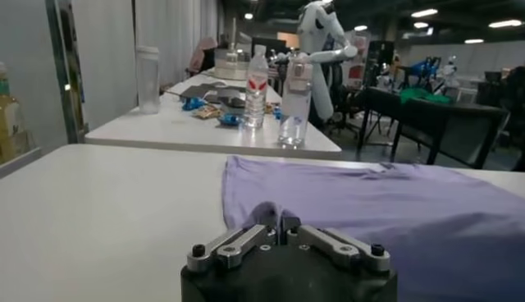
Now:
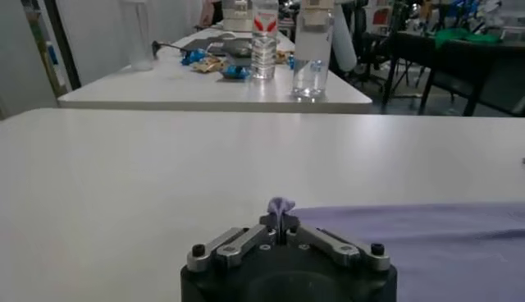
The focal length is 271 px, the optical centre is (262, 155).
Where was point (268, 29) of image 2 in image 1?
[260, 88]
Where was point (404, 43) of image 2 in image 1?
[374, 98]
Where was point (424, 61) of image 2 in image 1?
[392, 115]
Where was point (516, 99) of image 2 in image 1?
[469, 152]
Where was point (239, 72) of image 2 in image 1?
[234, 120]
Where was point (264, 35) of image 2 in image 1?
[256, 93]
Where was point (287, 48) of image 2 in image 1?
[273, 100]
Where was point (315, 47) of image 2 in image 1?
[297, 106]
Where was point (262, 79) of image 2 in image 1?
[252, 127]
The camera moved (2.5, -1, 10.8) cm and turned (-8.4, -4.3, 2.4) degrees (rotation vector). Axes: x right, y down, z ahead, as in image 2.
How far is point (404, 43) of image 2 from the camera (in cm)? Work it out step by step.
Same point in image 1: (374, 98)
Lens distortion: small
With the camera's turn undone = (374, 98) rotated by (8.4, 4.3, -2.4) degrees = (401, 46)
Disparity in x = 401 - 404 = -3 px, too small to triangulate
Depth ≈ 252.5 cm
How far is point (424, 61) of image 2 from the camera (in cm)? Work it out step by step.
Same point in image 1: (392, 115)
Lens distortion: small
With the camera's turn undone = (392, 115) rotated by (8.4, 4.3, -2.4) degrees = (420, 64)
Disparity in x = 420 - 424 = -4 px, too small to triangulate
Depth ≈ 230.2 cm
